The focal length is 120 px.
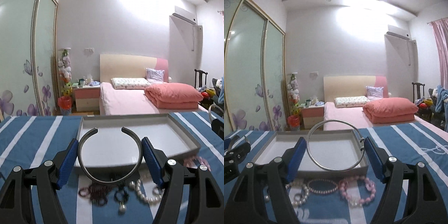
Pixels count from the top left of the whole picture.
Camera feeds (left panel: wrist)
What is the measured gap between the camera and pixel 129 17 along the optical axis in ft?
5.839

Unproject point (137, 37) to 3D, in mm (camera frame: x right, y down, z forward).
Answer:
(529, -1517, 2001)

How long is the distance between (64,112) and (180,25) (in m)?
3.348

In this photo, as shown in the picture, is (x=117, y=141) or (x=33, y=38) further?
(x=33, y=38)

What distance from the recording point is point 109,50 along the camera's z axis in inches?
80.86

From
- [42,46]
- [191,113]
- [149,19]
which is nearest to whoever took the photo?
[191,113]

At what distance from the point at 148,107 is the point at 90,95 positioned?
3.610 ft

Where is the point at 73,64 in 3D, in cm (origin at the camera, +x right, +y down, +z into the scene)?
(-74.5, -93.8, 207.3)

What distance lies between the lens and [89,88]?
6.469ft

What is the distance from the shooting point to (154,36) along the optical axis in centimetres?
201.0

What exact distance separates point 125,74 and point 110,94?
818mm

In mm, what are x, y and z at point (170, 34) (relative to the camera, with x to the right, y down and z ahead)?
(1356, -1775, 2008)

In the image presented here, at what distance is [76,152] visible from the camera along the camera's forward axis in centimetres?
11.3

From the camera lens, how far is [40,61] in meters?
1.350

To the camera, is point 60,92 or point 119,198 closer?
point 119,198

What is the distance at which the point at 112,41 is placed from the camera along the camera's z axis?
78.15 inches

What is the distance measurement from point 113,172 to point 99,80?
221.0 centimetres

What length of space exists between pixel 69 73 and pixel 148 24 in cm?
193.0

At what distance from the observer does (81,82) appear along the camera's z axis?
2.044m

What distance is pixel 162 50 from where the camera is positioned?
2.168 meters

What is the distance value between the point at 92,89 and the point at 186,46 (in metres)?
2.585

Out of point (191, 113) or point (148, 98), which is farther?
point (148, 98)

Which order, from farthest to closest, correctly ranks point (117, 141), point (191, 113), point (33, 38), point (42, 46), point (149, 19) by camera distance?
point (149, 19)
point (42, 46)
point (33, 38)
point (191, 113)
point (117, 141)
